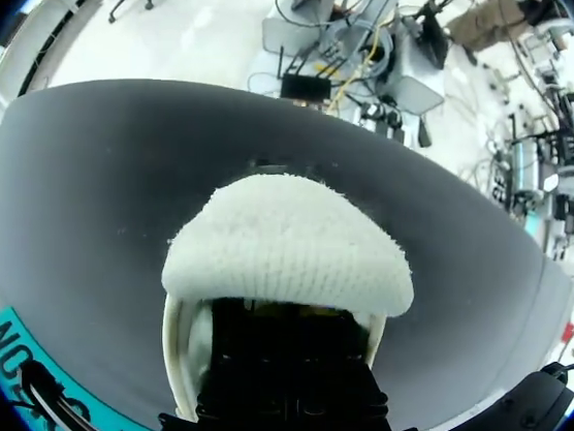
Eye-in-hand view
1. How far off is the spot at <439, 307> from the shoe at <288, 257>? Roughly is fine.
19 centimeters.
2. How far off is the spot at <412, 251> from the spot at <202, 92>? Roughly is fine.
19 centimeters.
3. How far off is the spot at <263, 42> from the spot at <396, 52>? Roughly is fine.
56 centimeters.
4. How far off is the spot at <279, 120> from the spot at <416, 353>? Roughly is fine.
24 centimeters.
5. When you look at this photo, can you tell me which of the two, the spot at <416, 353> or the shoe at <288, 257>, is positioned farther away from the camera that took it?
The spot at <416, 353>.
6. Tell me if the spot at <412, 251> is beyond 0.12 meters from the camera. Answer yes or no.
Yes.
